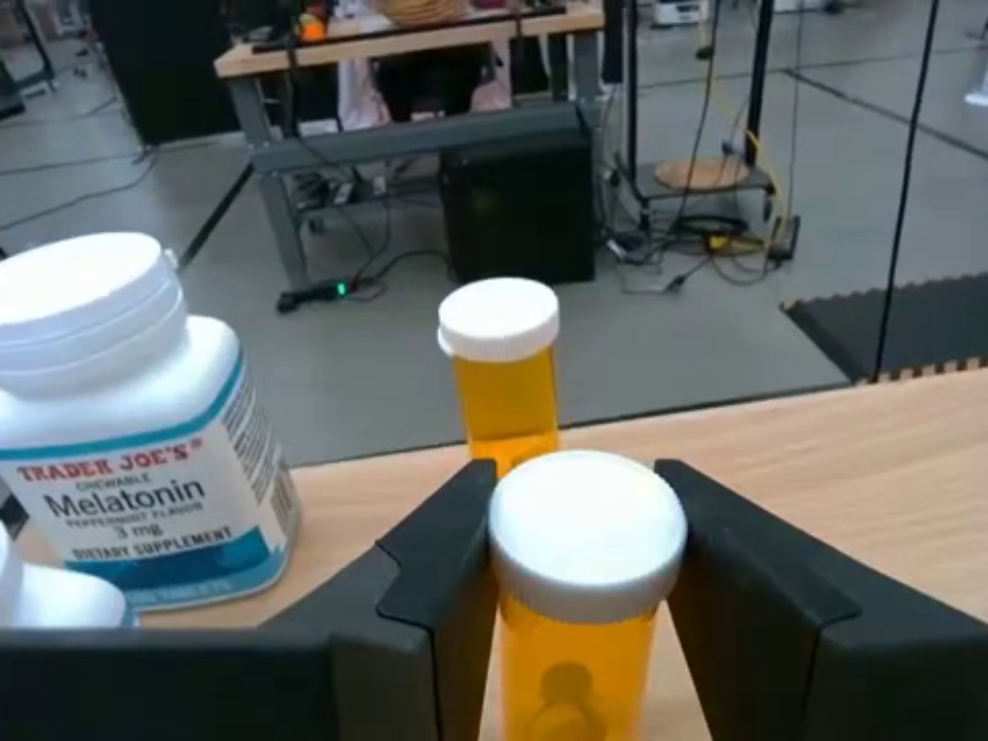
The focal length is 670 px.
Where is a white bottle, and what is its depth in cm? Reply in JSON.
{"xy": [122, 431], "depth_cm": 12.8}
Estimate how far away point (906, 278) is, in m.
2.189
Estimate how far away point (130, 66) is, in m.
4.078
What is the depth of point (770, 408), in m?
0.202
